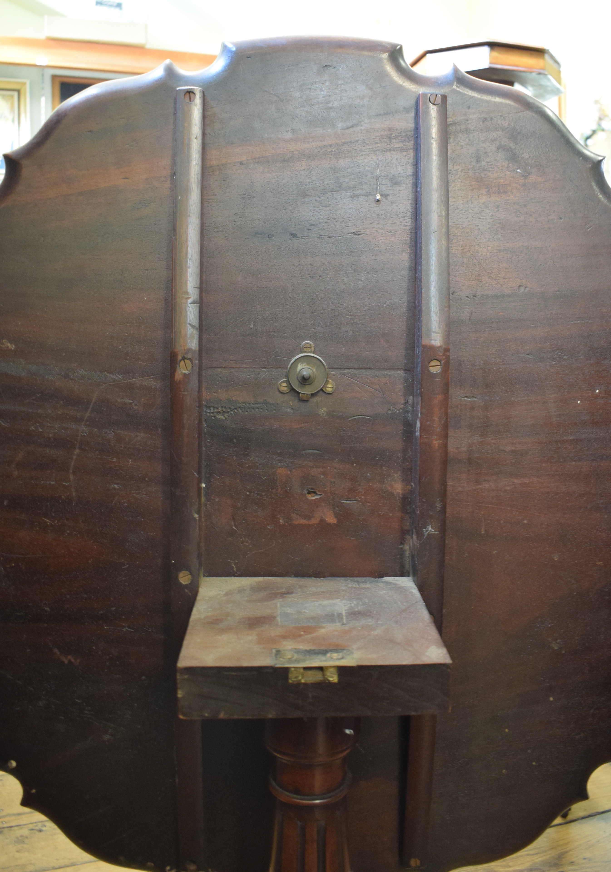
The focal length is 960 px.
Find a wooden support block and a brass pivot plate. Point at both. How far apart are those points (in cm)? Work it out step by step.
Wooden support block: pixel (311, 650), depth ≈ 77.6 cm
Brass pivot plate: pixel (307, 374), depth ≈ 90.4 cm
Difference in the image plane ≈ 23.1 cm
Depth difference = 90.4 − 77.6 = 12.8 cm
Total distance = √(difference in the image plane² + depth difference²) = √(23.1² + 12.8²) = 26.4 cm
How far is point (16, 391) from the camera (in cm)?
91.9
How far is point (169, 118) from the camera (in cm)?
90.8
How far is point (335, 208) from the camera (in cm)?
91.0
